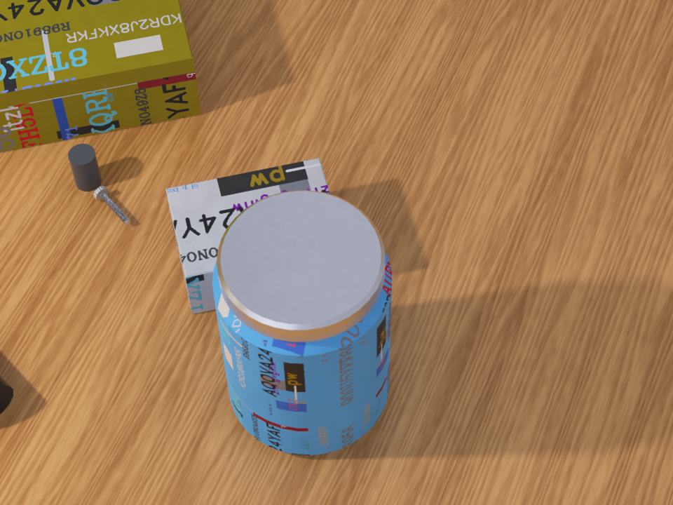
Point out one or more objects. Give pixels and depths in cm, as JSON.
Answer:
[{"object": "bolt", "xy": [104, 196], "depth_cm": 90.4}, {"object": "cap", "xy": [85, 167], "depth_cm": 89.5}]

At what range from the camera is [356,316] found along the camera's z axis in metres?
0.71

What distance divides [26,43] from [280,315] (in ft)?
1.00

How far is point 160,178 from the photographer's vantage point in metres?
0.92

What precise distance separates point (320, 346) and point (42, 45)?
30.9 centimetres

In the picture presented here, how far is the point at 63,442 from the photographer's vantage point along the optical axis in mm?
818

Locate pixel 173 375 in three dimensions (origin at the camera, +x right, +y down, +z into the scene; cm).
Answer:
(-9.2, 6.9, 84.1)

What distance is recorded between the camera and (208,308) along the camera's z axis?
862 millimetres

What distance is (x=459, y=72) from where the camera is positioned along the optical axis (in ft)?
3.16

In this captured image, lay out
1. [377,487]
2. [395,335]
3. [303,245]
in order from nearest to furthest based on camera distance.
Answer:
[303,245] < [377,487] < [395,335]

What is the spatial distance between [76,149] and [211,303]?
131 millimetres

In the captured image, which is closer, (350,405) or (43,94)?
(350,405)

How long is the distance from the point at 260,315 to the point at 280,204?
65mm

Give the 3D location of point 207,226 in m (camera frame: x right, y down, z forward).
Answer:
(-0.073, -0.015, 0.849)

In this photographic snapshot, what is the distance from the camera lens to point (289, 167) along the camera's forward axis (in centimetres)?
87.2

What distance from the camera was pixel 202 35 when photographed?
38.80 inches

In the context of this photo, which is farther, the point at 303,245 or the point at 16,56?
the point at 16,56

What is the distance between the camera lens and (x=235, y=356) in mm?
750
